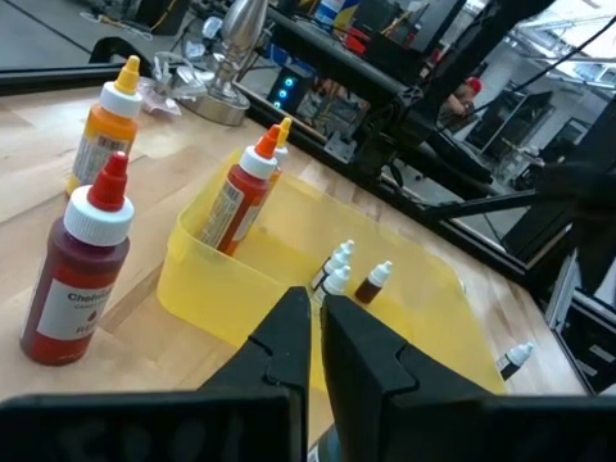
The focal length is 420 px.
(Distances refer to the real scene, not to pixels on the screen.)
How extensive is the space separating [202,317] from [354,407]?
23.6 centimetres

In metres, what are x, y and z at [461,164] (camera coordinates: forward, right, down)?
(1.199, 0.430, -0.186)

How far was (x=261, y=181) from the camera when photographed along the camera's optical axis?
13.19 inches

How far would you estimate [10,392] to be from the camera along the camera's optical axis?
197 mm

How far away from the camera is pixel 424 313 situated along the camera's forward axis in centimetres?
43.3

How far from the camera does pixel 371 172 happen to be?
0.83 meters

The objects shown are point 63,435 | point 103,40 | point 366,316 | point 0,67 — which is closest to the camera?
point 63,435

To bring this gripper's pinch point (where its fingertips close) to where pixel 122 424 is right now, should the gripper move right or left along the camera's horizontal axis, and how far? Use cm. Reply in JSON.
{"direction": "left", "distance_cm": 1.9}

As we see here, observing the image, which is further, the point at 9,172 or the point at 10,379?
the point at 9,172

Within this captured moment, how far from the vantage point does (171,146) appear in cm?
50.9

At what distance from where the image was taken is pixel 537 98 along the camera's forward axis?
3.59 metres

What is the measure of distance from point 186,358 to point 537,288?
2.517 feet

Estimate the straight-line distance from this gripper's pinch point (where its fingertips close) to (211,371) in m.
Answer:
0.19

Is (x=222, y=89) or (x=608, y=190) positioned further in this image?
(x=222, y=89)

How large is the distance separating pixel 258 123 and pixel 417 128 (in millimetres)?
282

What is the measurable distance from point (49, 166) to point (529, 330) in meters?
0.68

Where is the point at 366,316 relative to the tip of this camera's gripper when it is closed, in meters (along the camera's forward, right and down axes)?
(-0.022, 0.009, -0.002)

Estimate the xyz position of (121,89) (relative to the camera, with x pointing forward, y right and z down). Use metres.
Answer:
(0.292, -0.135, -0.102)

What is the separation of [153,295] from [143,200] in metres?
0.13

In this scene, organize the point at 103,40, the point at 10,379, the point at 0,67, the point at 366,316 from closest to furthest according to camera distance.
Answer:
the point at 366,316
the point at 10,379
the point at 0,67
the point at 103,40

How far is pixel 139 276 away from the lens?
0.31m

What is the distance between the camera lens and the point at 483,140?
3793mm

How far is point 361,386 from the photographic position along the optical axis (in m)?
0.07

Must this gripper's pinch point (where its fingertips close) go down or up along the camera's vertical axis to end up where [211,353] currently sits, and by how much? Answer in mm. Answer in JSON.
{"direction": "down", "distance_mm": 66}

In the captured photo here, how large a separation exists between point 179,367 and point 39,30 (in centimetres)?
301.5

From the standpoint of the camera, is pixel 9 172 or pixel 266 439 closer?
pixel 266 439

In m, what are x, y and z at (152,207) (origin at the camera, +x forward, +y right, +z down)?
(0.388, -0.149, -0.023)
